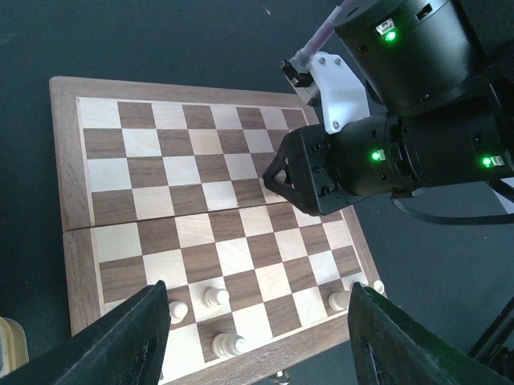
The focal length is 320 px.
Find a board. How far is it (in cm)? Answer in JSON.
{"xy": [166, 200], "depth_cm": 27.1}
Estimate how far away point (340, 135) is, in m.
0.23
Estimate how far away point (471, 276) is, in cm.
45.4
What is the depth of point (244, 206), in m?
0.30
